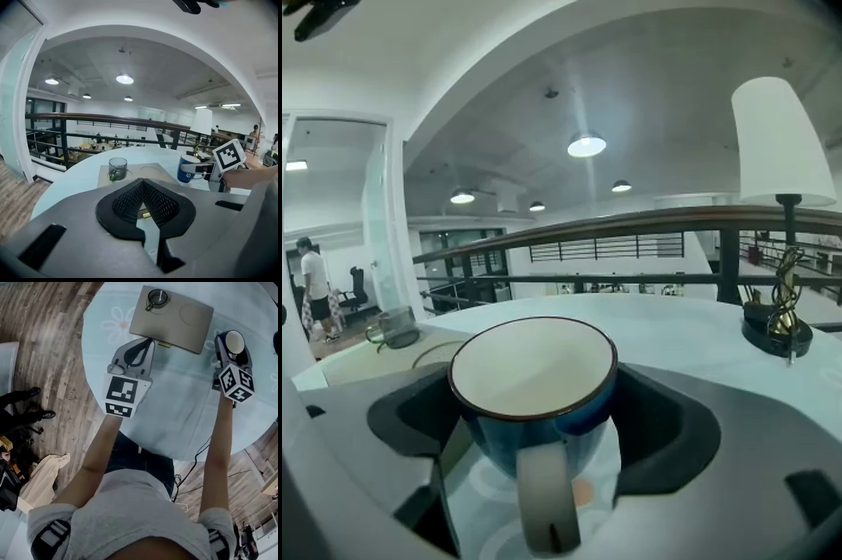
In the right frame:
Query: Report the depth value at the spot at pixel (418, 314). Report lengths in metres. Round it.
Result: 1.31 metres
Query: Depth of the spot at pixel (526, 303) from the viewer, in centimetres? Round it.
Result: 50 centimetres
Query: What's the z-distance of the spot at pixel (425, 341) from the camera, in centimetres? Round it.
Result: 20 centimetres
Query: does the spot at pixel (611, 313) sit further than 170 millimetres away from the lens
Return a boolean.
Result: True
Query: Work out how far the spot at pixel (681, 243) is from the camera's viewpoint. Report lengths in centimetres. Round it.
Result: 497 centimetres
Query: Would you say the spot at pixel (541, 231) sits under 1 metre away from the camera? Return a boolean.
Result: True
